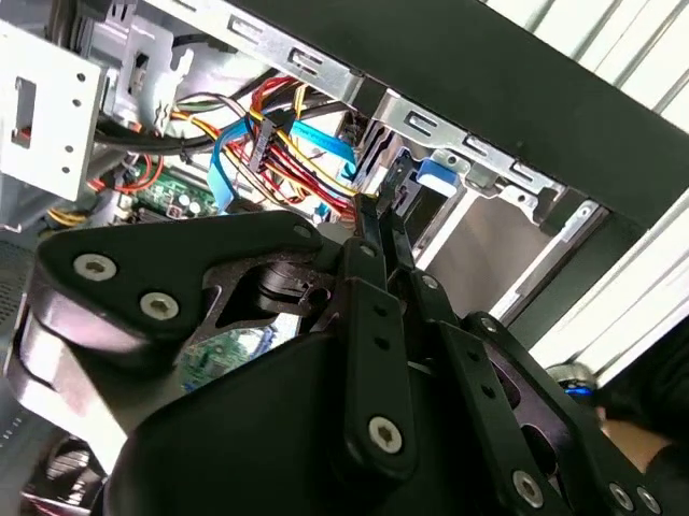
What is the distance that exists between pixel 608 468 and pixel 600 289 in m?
0.367

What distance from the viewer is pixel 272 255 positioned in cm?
10.1

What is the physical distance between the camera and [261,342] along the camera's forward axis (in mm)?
416

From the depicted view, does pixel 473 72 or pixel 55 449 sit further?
pixel 55 449

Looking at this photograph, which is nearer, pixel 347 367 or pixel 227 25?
pixel 347 367

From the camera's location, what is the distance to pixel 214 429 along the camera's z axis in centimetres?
6.1

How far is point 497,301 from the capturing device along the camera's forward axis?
201mm

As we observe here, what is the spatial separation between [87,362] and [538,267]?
17.7cm

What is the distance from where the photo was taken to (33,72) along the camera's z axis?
156 millimetres

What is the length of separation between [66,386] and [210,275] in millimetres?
31

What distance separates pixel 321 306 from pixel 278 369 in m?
0.041

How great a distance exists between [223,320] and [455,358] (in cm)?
5.4

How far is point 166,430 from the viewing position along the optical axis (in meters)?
0.058

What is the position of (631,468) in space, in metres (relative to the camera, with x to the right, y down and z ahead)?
(0.061, 0.045, 0.088)

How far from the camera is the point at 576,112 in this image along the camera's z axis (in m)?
0.150

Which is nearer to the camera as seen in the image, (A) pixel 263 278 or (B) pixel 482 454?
(B) pixel 482 454

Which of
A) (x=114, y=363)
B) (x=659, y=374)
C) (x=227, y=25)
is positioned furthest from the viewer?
(x=659, y=374)

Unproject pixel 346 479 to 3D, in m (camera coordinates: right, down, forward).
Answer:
(0.000, 0.032, 0.061)

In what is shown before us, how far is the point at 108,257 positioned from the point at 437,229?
0.491ft

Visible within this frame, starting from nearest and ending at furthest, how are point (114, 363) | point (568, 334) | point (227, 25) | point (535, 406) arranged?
1. point (114, 363)
2. point (535, 406)
3. point (227, 25)
4. point (568, 334)

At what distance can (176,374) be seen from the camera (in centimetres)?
7.4

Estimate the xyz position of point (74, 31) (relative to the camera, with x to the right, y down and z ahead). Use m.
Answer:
(-0.106, -0.088, 0.166)

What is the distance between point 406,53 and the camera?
14.2 cm
